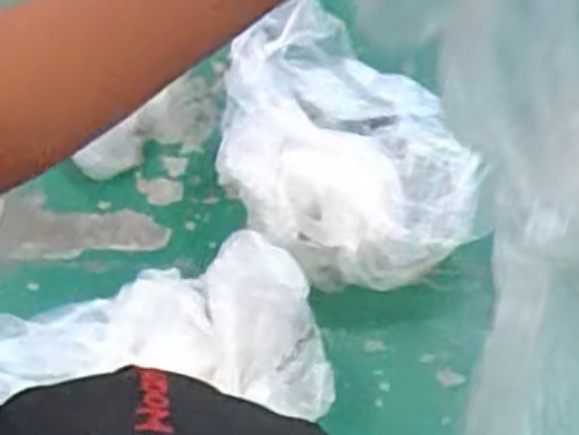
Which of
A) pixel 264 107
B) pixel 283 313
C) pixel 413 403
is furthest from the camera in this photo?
pixel 264 107

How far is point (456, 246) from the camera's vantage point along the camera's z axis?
0.93 metres

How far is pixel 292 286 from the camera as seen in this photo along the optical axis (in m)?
0.77

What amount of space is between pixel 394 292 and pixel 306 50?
349mm

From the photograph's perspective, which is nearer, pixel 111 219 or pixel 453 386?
pixel 453 386

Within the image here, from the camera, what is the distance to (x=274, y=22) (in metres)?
1.06

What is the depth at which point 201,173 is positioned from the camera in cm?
106.4

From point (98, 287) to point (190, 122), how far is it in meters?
0.28

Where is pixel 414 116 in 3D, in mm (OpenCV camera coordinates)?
(139, -113, 986)

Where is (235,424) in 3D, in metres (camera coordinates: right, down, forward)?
(-0.023, 0.087, 0.362)

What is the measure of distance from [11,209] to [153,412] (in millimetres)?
733

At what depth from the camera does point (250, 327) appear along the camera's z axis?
0.81 m

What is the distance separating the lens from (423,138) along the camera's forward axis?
974 mm

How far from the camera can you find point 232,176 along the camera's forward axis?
0.95 meters

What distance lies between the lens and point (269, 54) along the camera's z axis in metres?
0.98

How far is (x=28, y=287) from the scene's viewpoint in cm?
96.3

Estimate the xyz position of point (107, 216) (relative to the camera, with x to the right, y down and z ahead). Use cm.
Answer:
(-21.6, -0.1, 101.7)

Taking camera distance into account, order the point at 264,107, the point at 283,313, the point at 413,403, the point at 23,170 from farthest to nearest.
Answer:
the point at 264,107
the point at 413,403
the point at 283,313
the point at 23,170

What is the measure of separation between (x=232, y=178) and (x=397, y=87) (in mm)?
237

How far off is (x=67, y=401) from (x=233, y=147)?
2.029 ft

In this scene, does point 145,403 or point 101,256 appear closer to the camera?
point 145,403

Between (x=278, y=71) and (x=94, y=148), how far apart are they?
9.77 inches

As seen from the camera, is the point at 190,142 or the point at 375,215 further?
the point at 190,142
